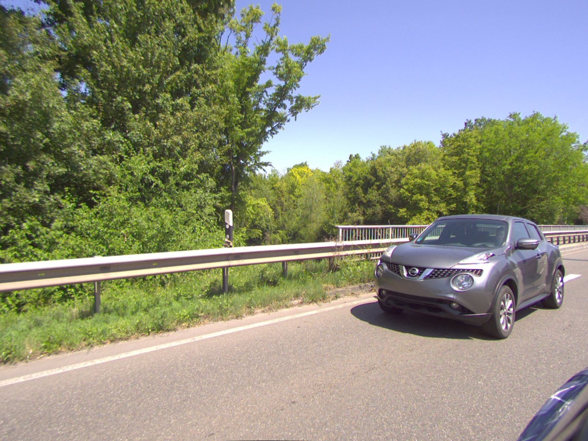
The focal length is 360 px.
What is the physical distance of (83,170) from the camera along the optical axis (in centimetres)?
746

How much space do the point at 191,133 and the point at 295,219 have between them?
50901mm

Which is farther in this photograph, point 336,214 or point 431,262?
point 336,214

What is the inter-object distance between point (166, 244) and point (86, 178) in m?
2.31

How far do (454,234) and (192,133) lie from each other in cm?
632

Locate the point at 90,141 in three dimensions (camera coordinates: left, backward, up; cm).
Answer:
(482, -833, 181)

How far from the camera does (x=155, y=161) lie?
9063 mm

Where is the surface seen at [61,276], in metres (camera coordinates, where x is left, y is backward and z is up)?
(2.73, -4.11, -0.64)

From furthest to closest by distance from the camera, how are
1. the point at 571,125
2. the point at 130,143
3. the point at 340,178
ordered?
the point at 340,178, the point at 571,125, the point at 130,143

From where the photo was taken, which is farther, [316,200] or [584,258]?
[316,200]

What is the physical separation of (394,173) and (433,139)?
1515 cm

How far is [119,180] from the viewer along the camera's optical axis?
8.11 meters

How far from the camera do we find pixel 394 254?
18.5 feet

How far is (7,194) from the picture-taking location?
6.11m

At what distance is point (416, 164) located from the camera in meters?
46.3

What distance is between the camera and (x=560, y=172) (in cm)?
4278

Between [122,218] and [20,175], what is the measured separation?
2.16m

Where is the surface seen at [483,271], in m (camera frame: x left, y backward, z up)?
(-2.36, -4.74, -0.61)

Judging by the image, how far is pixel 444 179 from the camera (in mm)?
41921

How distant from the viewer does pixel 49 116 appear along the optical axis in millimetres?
6614

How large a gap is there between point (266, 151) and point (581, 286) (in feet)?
43.5

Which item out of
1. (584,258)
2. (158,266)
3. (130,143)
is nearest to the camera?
(158,266)

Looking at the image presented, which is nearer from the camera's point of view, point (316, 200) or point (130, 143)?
point (130, 143)
